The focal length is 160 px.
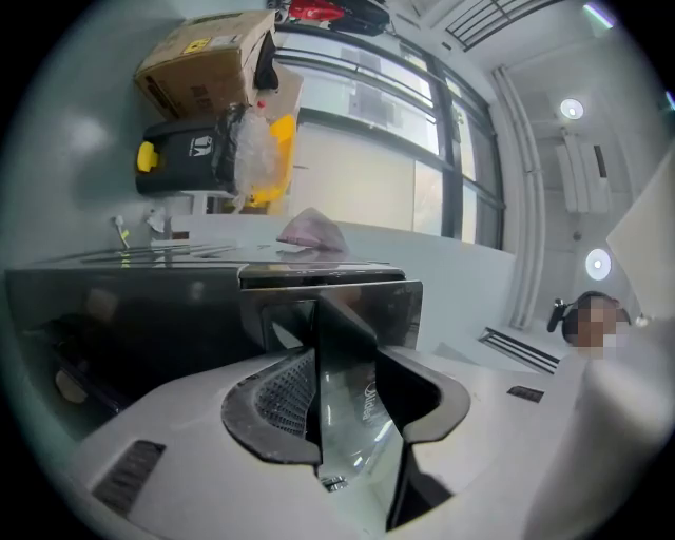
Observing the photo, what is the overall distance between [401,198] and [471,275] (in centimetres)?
121.9

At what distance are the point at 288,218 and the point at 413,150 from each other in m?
1.570

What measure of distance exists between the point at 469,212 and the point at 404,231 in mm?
1711

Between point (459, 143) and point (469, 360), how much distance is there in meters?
2.679

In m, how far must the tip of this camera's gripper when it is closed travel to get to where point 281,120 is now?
0.853

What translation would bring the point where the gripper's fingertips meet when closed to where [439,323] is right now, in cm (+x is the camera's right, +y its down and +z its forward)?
(100.0, 56.4, 137.0)

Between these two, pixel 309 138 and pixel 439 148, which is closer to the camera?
pixel 309 138

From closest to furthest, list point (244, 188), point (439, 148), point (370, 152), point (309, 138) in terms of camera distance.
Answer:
point (244, 188) → point (309, 138) → point (370, 152) → point (439, 148)

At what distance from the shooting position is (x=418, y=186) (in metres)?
1.558

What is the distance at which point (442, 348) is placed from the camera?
155.0 centimetres

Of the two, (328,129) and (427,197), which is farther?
(427,197)

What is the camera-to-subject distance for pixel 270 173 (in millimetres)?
550

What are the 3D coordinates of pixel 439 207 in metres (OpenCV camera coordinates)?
(1.158, -0.697, 1.702)

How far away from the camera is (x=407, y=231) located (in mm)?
1183

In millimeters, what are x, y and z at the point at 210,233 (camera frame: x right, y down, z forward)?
(-740, -174, 730)

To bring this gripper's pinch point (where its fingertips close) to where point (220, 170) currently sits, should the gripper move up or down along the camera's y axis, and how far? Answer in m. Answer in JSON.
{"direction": "up", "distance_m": 0.390}

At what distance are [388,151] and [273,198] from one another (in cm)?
139.6

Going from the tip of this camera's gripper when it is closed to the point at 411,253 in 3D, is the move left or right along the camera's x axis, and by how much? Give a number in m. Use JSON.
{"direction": "right", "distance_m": 0.543}

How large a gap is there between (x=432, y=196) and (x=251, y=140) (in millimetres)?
1868

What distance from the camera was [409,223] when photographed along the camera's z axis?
1.568 metres

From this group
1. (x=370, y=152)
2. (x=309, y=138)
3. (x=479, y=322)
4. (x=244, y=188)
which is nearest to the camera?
(x=244, y=188)

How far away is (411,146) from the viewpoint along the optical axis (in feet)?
4.659

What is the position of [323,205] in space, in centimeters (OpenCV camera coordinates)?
(-16.5, -49.0, 125.8)

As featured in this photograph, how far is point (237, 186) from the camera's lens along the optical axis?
1.654 ft

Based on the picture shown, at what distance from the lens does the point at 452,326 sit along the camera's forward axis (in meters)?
1.583

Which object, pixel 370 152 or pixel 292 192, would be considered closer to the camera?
pixel 292 192

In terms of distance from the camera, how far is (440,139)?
1558mm
